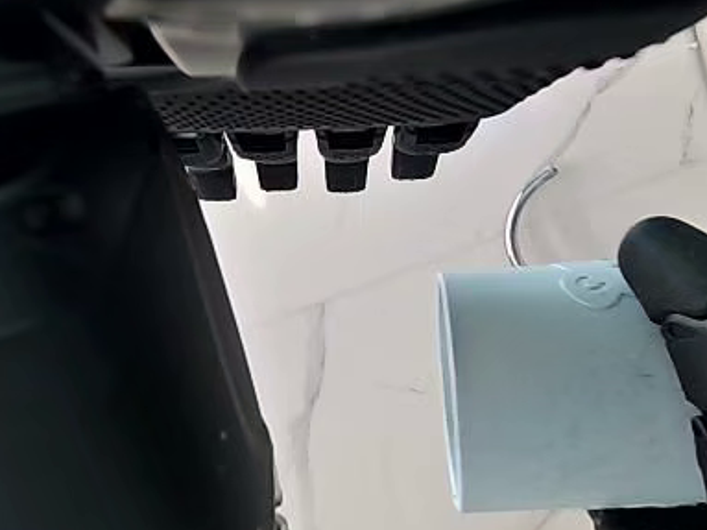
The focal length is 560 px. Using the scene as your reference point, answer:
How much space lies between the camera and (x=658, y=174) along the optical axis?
89.8 centimetres

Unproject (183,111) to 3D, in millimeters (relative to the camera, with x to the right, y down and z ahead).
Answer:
(-22, -20, 72)

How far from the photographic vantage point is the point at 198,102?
0.230 ft

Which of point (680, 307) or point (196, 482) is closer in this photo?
point (196, 482)

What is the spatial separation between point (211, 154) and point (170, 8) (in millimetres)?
70

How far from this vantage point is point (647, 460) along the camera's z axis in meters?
0.120

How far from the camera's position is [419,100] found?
7.6cm

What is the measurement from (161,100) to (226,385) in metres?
0.035

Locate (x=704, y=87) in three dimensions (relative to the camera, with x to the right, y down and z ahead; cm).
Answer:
(49.1, -24.6, 84.4)

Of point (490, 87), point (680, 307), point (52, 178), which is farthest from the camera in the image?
point (680, 307)

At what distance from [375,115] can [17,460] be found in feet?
0.204

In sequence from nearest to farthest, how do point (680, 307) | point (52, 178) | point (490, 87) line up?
point (52, 178) < point (490, 87) < point (680, 307)

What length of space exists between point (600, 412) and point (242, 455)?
0.085 metres

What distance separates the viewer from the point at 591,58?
0.060 metres

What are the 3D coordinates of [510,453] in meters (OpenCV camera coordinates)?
(0.036, 0.044, 0.130)

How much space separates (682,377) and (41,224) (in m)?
0.109

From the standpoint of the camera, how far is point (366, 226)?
1.076m

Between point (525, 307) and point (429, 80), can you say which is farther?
point (525, 307)

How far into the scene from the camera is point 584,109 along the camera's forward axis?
89.9 centimetres

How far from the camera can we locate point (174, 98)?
6.6cm

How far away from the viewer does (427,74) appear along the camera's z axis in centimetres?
6.2

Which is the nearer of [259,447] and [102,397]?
[102,397]

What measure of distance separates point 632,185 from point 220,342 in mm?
968
